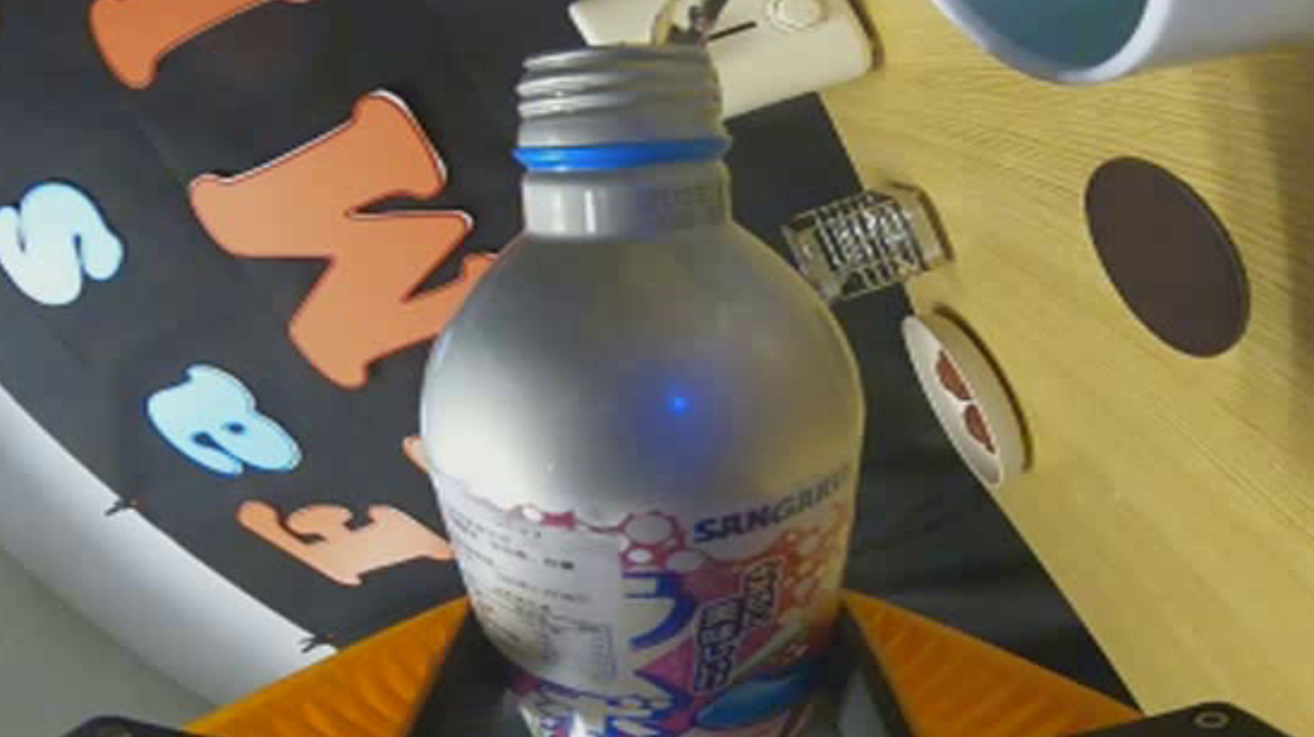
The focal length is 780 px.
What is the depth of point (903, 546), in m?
1.288
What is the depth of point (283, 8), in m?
0.686
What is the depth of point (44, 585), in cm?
137.2
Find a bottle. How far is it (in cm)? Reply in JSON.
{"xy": [645, 381], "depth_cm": 9.4}
